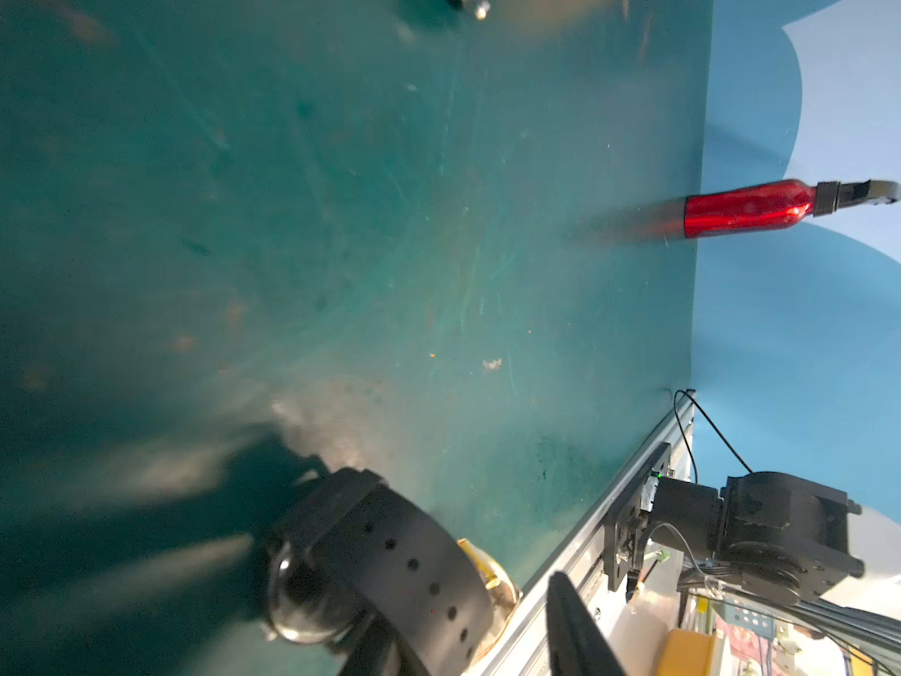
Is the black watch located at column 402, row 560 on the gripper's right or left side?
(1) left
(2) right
(1)
